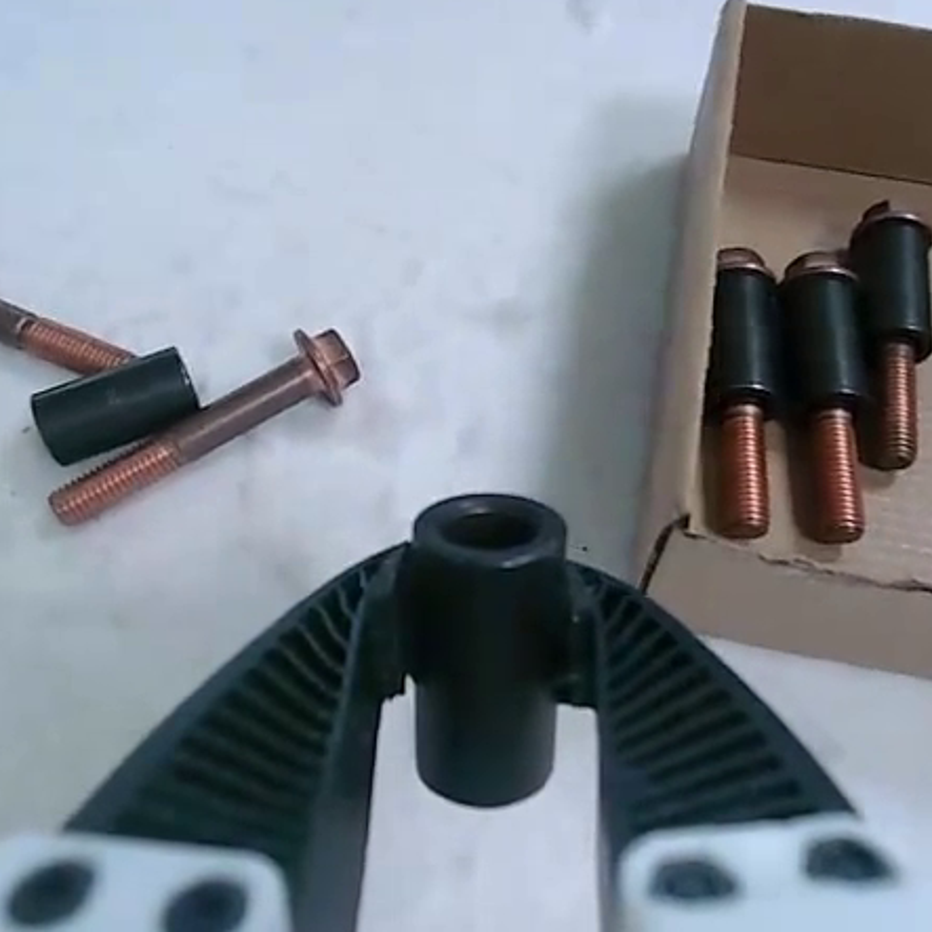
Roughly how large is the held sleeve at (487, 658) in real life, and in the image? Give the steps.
True span ≈ 4.2 cm
Opposite edges: (479, 494), (496, 807)
Apparent span = √((496 - 479)² + (807 - 494)²) = 313 px
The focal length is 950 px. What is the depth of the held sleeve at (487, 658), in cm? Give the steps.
Depth = focal length · true span / apparent span = 950 · 4.2 / 313 = 12.7 cm
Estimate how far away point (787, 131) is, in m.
0.266
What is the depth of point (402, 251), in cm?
26.1
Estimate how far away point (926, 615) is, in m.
0.171
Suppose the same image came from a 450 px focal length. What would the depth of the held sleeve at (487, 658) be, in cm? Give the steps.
Depth = focal length · true span / apparent span = 450 · 4.2 / 313 = 6.0 cm
